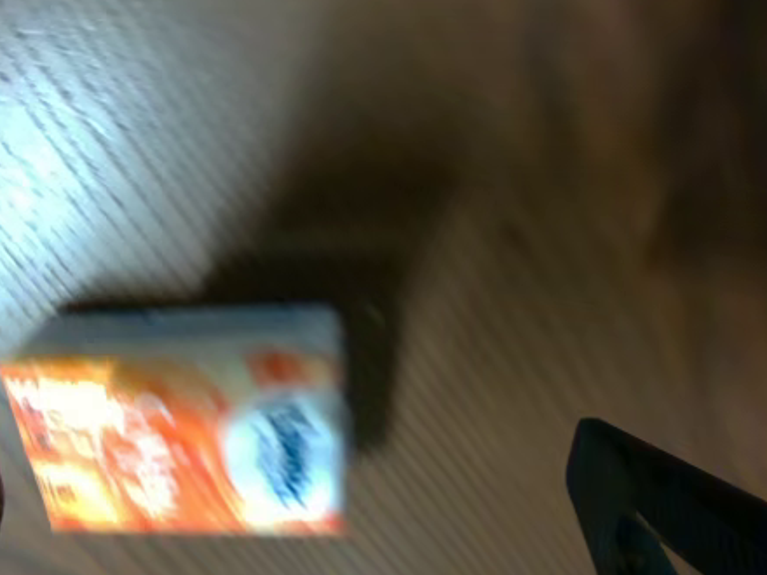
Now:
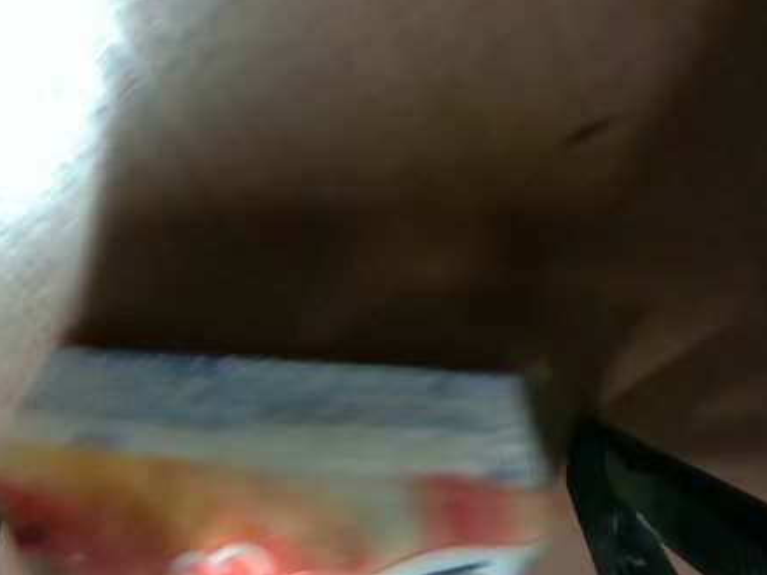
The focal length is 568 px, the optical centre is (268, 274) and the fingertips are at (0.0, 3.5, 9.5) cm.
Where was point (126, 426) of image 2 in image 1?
[85, 341]
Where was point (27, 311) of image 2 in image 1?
[44, 296]
